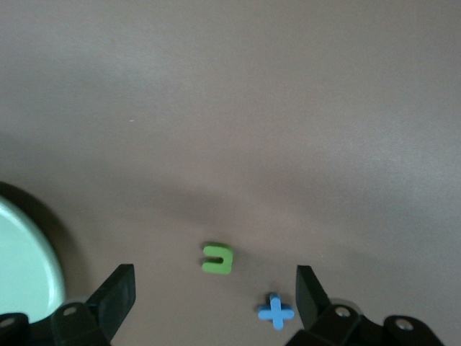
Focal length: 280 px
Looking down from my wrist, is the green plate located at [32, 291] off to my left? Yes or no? Yes.
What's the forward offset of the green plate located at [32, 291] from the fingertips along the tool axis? Roughly 7.5 cm.
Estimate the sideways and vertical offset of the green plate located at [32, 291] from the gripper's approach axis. Left by 16.6 cm, down by 4.6 cm.
